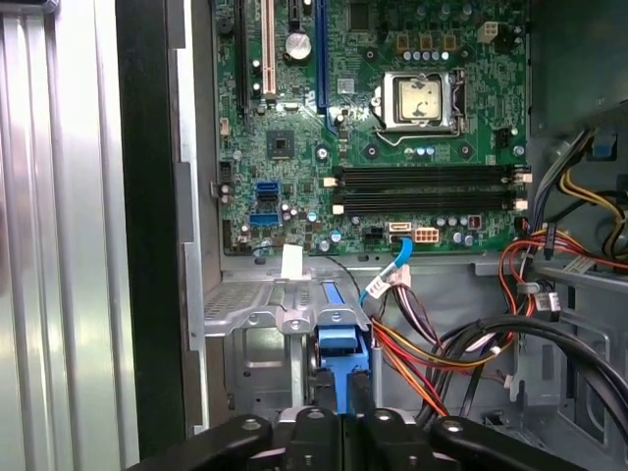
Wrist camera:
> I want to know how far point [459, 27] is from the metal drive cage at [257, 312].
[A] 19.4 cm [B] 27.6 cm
[B]
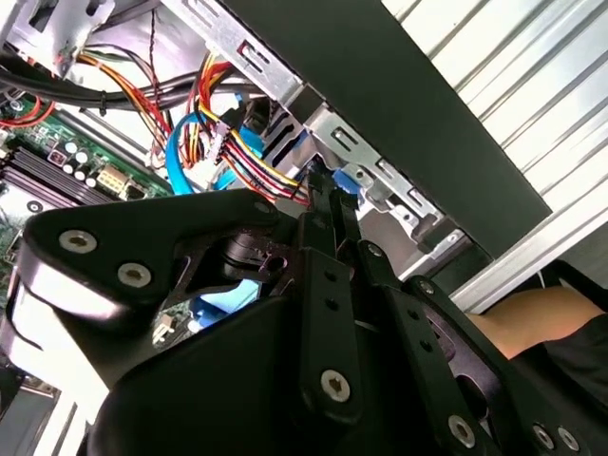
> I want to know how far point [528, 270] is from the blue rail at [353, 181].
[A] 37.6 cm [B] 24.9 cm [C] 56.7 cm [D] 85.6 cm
[A]
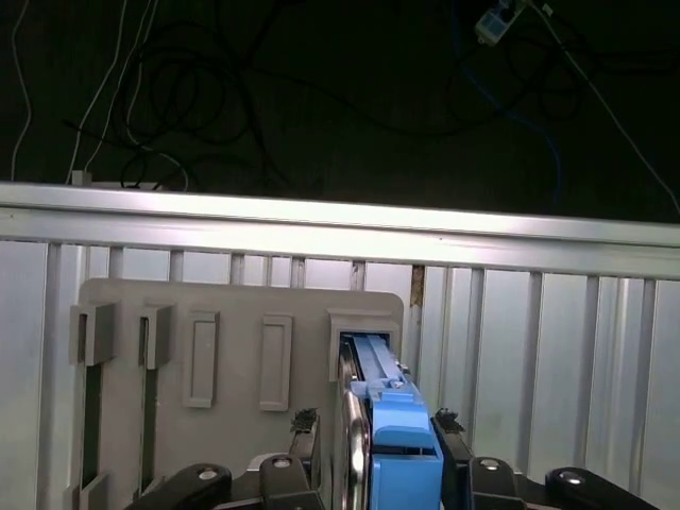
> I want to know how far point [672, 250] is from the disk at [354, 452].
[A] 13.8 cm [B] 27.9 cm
[B]
